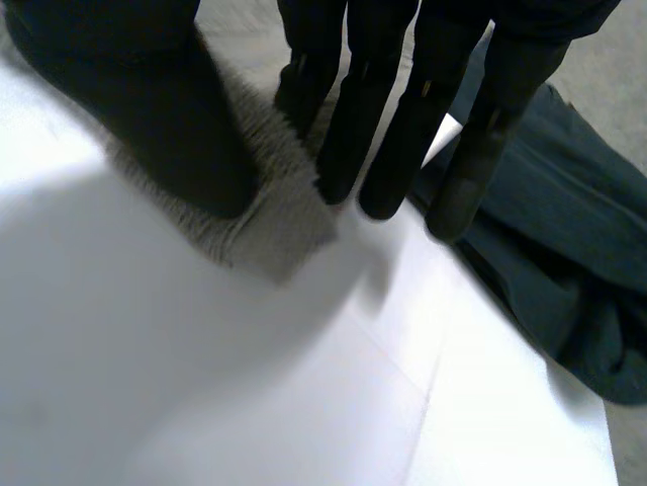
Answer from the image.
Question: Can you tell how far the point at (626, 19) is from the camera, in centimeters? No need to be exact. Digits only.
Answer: 48

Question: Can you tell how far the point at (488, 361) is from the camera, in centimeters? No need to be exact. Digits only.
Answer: 19

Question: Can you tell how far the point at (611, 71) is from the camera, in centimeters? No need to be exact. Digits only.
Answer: 51

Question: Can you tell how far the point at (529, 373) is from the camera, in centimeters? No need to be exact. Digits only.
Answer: 20

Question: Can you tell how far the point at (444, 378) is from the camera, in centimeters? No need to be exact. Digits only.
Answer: 16

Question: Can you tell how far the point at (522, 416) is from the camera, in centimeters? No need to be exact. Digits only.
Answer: 18

